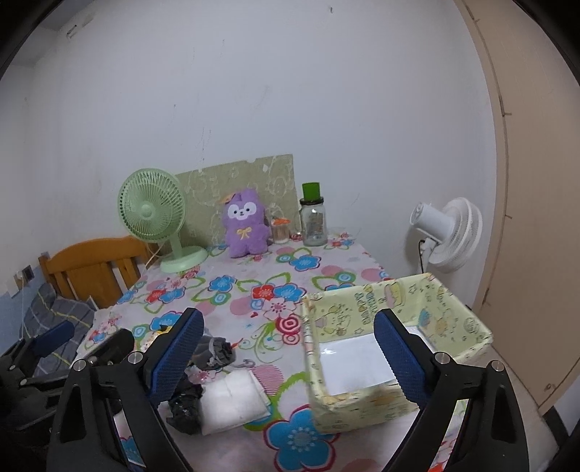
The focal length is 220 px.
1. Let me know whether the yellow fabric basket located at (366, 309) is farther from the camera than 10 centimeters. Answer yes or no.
yes
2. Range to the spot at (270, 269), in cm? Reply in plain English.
I'd estimate 58.0 centimeters.
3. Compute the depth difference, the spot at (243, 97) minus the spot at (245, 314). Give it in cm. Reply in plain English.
Around 20.8 centimeters deeper.
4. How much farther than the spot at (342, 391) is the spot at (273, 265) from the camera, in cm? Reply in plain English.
Depth difference is 37.1 centimeters.
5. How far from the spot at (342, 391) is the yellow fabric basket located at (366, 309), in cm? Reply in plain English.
11.8 centimeters
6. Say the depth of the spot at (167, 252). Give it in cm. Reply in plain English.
80.1 centimeters.
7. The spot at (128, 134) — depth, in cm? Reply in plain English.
The depth is 60.9 centimeters.
